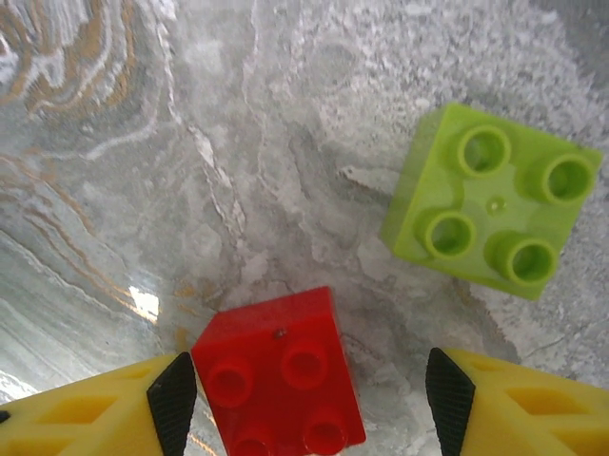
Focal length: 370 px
[request] Left/right offset of the red brick at pixel column 266, row 342 with respect to the end effector, in centimetres?
[reply] To be in line with the red brick at pixel column 266, row 342, the fingertips should slide 1 centimetre left.
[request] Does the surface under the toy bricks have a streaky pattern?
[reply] Yes, the surface is marked with streaks and veins.
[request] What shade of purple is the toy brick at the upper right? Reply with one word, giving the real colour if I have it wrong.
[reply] Green
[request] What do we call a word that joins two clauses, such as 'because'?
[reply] A word that joins two clauses is called a conjunction.
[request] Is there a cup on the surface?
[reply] No, there is no cup in view.
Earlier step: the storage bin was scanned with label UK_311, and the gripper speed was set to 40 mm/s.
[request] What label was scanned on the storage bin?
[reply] UK_311
